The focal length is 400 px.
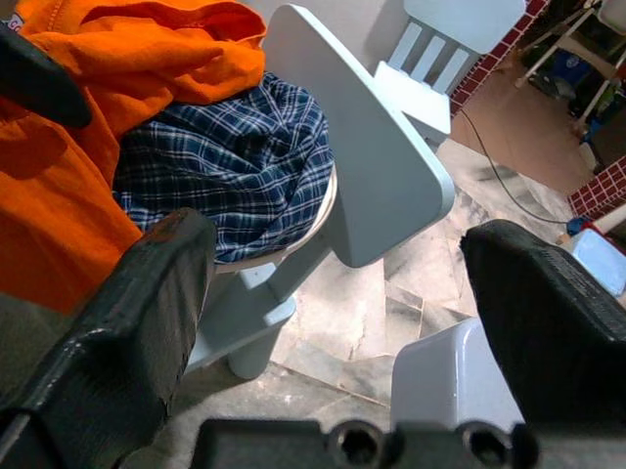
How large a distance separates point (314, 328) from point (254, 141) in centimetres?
73.7

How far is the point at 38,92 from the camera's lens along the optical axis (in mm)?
208

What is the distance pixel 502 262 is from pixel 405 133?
356 mm

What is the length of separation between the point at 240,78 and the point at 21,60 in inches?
6.42

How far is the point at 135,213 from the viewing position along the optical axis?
29.0 cm

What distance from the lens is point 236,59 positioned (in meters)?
0.321

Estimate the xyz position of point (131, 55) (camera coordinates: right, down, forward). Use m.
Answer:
(-0.119, -0.117, 0.262)

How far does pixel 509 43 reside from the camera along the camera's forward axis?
130.1cm

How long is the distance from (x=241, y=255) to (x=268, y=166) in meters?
0.075

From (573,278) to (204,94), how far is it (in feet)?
0.950

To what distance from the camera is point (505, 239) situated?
0.085 metres

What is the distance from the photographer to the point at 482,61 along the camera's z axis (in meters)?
1.353

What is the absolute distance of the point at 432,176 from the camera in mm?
402

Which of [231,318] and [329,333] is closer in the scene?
[231,318]

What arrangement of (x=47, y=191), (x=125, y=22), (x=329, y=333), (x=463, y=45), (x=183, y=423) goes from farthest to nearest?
(x=463, y=45), (x=329, y=333), (x=183, y=423), (x=125, y=22), (x=47, y=191)

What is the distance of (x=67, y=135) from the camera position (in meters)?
0.250

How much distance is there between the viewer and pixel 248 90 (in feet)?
1.127

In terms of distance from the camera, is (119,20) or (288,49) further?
(288,49)

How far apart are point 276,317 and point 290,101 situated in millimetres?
381

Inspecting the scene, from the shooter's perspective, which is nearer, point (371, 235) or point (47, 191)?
point (47, 191)

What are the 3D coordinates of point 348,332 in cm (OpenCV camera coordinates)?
(9.4, 25.8, 101.9)

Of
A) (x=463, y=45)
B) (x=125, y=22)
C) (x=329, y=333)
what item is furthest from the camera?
(x=463, y=45)

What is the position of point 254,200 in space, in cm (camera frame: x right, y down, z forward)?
(-4.5, -2.4, 31.2)
